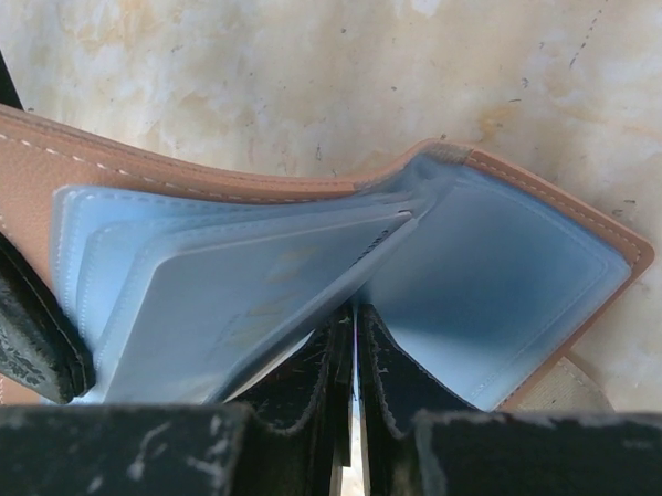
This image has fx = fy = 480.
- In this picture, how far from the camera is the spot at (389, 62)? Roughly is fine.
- 18 centimetres
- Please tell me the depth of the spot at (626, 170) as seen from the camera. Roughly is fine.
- 13 centimetres
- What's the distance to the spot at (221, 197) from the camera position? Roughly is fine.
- 8 centimetres
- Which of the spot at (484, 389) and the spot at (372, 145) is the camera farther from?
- The spot at (372, 145)
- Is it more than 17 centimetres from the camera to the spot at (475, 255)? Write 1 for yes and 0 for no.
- 0
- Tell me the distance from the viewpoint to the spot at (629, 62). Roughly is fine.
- 13 centimetres
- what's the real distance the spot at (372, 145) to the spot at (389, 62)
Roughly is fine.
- 3 centimetres
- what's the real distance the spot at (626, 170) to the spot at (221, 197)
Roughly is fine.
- 12 centimetres
